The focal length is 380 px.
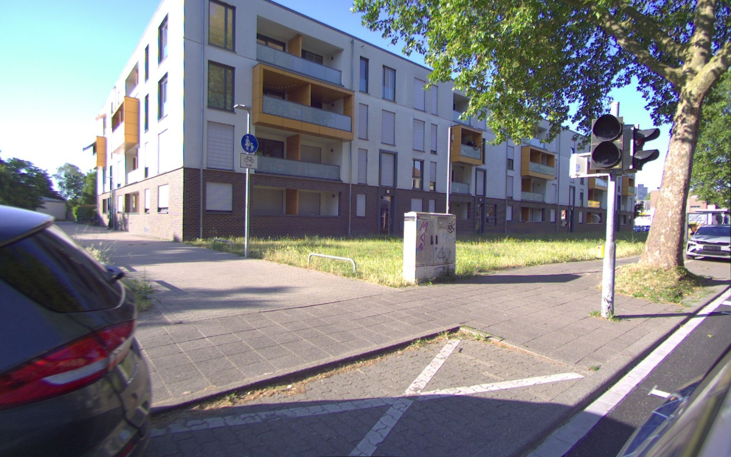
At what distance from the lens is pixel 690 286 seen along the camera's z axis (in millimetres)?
8606

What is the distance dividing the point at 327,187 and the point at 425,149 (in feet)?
32.3

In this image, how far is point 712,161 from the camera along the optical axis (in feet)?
134

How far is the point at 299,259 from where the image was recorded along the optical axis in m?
10.7

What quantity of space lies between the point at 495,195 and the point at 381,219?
44.3ft

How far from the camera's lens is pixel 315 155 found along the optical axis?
25002 mm

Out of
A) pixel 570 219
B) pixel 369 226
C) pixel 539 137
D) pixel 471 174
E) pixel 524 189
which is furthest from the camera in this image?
pixel 570 219

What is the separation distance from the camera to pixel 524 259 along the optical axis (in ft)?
38.4

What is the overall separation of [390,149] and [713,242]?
17.7 meters

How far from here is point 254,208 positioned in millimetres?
22330

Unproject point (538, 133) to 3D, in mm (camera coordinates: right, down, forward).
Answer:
(6659, -3252, 14173)

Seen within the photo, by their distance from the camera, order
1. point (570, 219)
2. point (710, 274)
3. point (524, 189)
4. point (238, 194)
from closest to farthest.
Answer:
point (710, 274) → point (238, 194) → point (524, 189) → point (570, 219)

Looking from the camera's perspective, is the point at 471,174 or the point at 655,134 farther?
the point at 471,174

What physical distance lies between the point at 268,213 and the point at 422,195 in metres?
12.3

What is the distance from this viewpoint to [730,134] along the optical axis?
138 feet

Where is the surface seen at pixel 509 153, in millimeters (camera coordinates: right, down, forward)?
(14775, -6737, 37585)

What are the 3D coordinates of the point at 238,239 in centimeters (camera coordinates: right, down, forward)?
(-623, 74, 1936)

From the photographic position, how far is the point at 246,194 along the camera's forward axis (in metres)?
20.0

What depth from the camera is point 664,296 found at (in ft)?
24.3

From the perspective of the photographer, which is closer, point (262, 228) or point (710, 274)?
point (710, 274)

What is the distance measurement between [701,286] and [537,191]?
35.4 metres

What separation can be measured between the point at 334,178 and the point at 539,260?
14.4 meters

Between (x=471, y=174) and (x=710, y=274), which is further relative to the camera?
(x=471, y=174)
